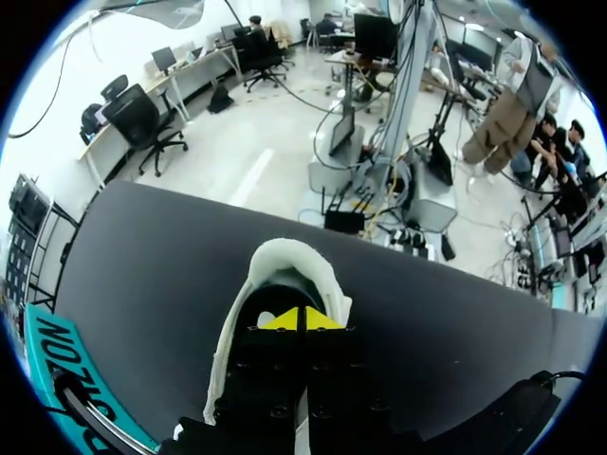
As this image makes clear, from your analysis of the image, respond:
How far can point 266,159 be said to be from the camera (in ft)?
4.719

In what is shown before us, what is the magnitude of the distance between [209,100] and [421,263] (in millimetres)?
3316

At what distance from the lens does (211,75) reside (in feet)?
8.247

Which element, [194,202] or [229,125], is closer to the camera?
[194,202]

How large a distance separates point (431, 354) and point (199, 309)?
0.271 metres

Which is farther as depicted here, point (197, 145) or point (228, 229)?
point (197, 145)

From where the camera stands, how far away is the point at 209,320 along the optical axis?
0.642ft

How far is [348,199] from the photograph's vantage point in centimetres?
102.9

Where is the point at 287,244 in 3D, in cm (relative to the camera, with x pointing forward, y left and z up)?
(11.9, 1.0, -0.7)

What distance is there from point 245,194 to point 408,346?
128.0 cm

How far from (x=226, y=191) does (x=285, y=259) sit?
4.417 feet

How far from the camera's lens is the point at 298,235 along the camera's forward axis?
0.242m

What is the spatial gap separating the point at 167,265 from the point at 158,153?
2.038 metres

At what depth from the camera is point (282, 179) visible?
1311 millimetres

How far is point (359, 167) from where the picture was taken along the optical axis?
2.943 feet

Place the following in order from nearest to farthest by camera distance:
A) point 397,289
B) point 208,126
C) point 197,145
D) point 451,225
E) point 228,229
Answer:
1. point 397,289
2. point 228,229
3. point 451,225
4. point 197,145
5. point 208,126

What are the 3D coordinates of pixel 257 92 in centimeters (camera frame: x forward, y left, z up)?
(220.0, 63.9, 192.1)

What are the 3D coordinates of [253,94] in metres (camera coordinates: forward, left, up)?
(2.169, 0.680, 1.865)

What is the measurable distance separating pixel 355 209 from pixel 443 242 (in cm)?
56.9

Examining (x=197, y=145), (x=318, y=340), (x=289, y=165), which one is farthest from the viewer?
(x=197, y=145)

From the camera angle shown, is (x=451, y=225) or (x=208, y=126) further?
(x=208, y=126)

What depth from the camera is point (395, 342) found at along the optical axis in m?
0.170

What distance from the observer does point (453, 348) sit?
15.3cm
